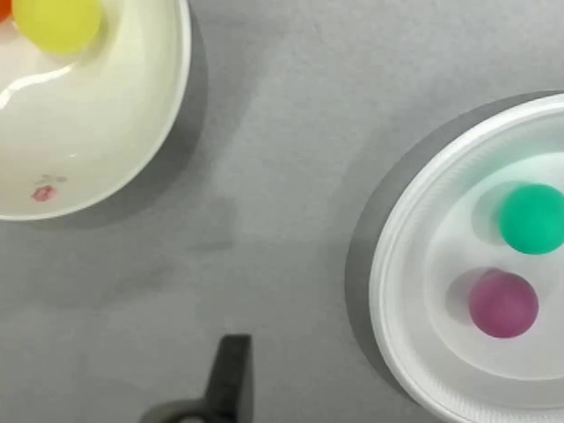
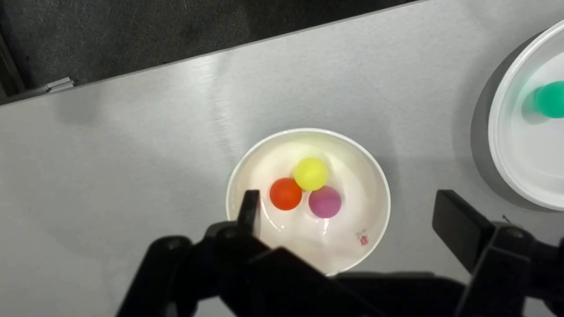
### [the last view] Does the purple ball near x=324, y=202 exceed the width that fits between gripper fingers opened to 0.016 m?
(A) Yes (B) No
(A)

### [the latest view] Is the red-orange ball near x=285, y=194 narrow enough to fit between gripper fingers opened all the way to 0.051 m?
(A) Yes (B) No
(A)

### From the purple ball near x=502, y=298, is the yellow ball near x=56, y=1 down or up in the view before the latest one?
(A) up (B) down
(A)

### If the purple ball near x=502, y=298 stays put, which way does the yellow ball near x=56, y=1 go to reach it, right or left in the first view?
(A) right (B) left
(A)

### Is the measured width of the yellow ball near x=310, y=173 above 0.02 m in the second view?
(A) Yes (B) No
(A)

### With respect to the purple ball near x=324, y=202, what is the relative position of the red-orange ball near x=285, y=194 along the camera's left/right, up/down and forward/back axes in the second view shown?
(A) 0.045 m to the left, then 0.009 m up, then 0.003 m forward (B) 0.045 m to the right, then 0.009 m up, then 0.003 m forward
(A)

